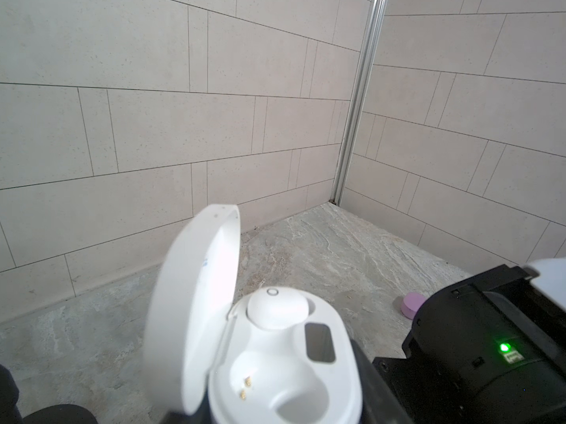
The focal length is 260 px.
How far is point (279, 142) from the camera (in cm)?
72.9
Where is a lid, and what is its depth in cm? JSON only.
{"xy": [193, 293], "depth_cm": 6.7}
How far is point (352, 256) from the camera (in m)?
0.692
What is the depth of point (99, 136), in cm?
43.3
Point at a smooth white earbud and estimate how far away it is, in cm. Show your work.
Pixel: (277, 306)
Edge pixels: (246, 308), (308, 308)
Apparent span = 308 - 246 = 62 px
True span ≈ 2.0 cm
Depth = focal length * true span / apparent span = 260 * 2.0 / 62 = 8.4 cm
